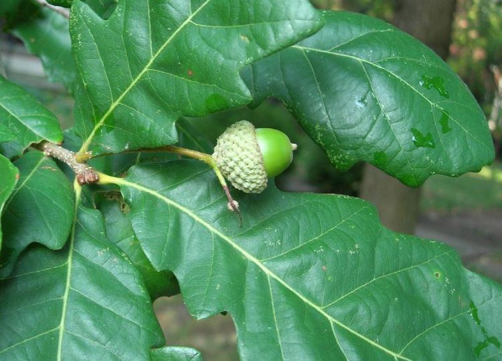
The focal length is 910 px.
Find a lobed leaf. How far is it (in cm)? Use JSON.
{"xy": [377, 100], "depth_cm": 29.6}
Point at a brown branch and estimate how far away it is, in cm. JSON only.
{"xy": [71, 161], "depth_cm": 29.5}
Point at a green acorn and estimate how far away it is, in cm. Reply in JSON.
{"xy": [252, 155], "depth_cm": 27.4}
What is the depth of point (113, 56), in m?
0.276
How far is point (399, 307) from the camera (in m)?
0.282
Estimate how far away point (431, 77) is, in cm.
29.7
